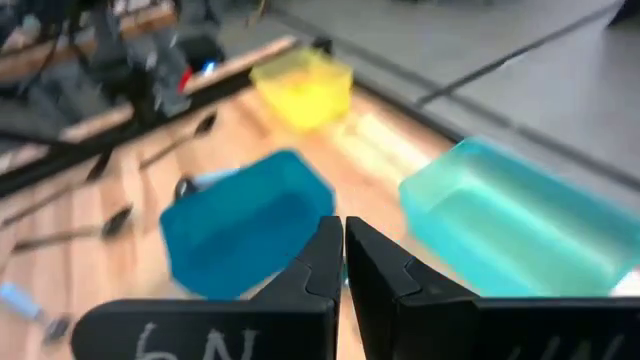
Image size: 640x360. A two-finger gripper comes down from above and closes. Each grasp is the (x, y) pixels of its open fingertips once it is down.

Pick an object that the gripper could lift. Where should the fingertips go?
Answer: [[162, 270], [200, 249]]

